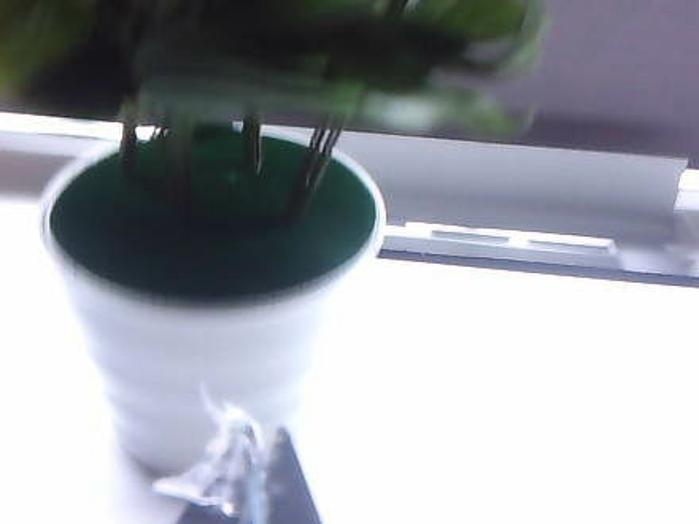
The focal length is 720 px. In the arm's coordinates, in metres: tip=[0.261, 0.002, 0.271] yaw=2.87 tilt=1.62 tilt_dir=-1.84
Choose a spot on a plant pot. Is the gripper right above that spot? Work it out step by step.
Plant pot: pixel (208, 323)
Spot straight below the gripper: below the image
Gap right in the image ≈ -0.036 m
Gap up in the image ≈ 0.156 m
Image right, in the arm's axes = (cos(yaw), sin(yaw)) = (cos(2.87), sin(2.87)) = (-0.963, 0.268)
Image up, in the arm's axes = (-sin(yaw), cos(yaw)) = (-0.268, -0.963)
Move = gap right · image right + gap up · image up = -0.036 · (-0.963, 0.268) + 0.156 · (-0.268, -0.963) = (-0.007, -0.160) m
Target = tip + move = (0.261, 0.002) + (-0.007, -0.160) = (0.254, -0.158) m
Distance to move = √((-0.007)² + (-0.160)²) = 0.160 m
Lined up (within 0.02 m)? 0.160 ≥ 0.02, so no
